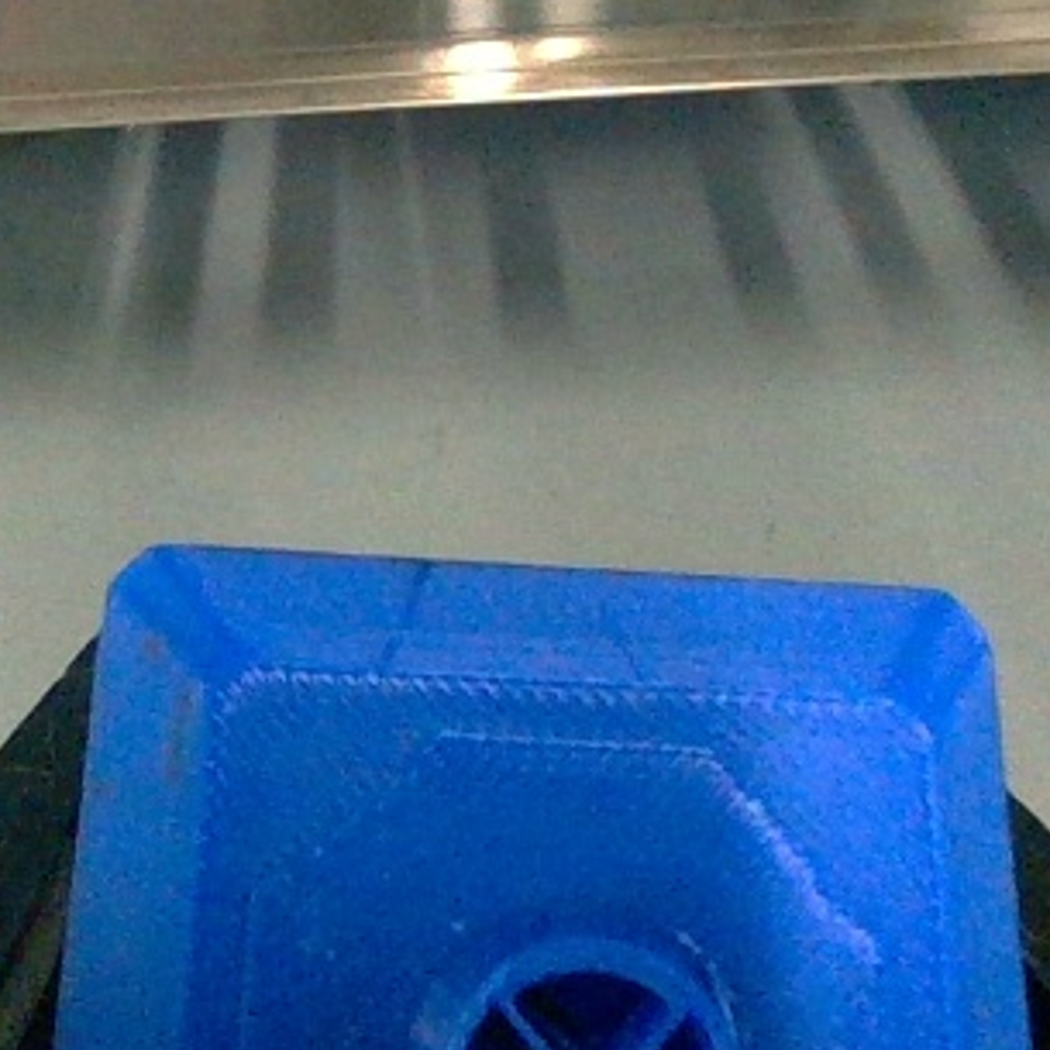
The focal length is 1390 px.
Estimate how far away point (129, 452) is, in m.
0.893
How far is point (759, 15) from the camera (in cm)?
66.4
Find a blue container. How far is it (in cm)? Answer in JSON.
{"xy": [449, 841], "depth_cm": 6.3}
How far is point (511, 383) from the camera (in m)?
0.924
